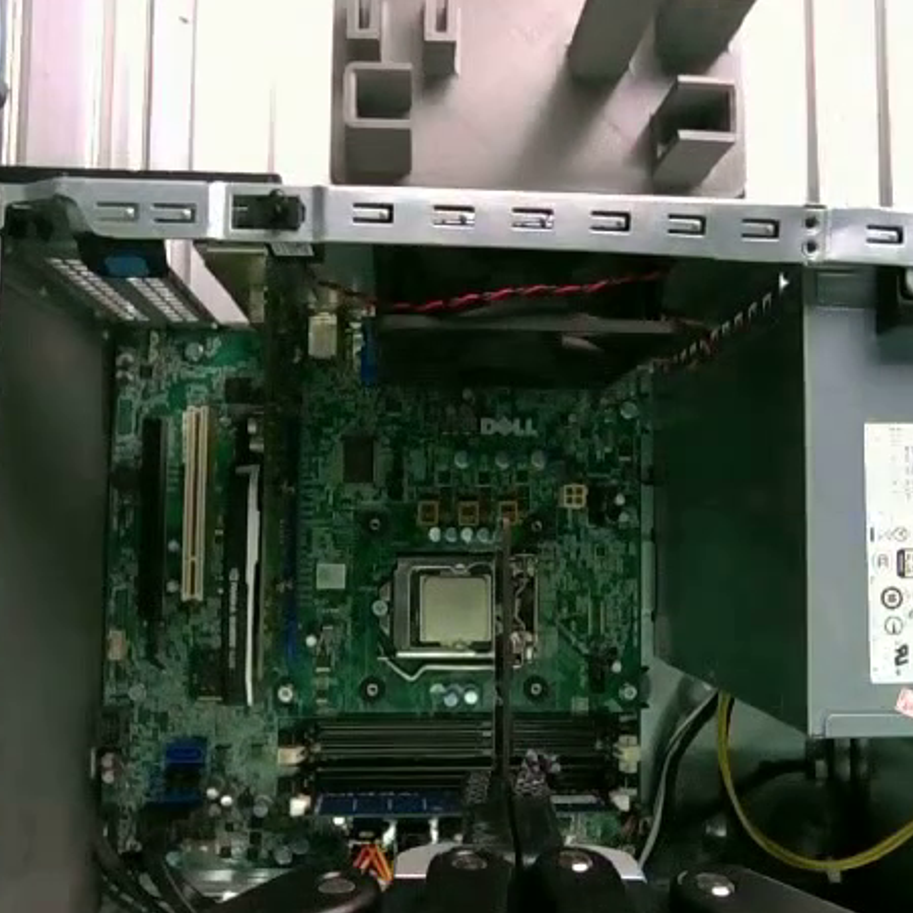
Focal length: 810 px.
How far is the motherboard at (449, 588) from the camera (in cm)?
37.2
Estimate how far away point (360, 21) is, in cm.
37.8
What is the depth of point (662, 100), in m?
0.382
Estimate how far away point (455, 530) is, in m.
0.366
